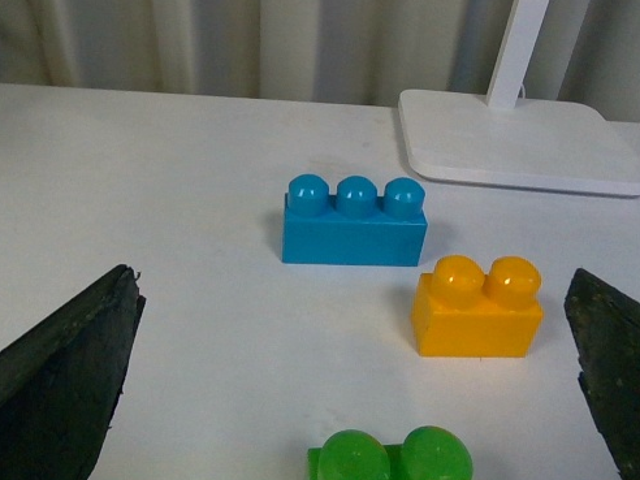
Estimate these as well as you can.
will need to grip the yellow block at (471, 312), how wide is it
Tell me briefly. I'd say 0.070 meters.
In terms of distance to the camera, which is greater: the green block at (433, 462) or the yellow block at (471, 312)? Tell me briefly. The yellow block is more distant.
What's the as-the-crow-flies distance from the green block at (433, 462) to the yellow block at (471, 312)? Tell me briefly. About 0.104 meters, straight-line.
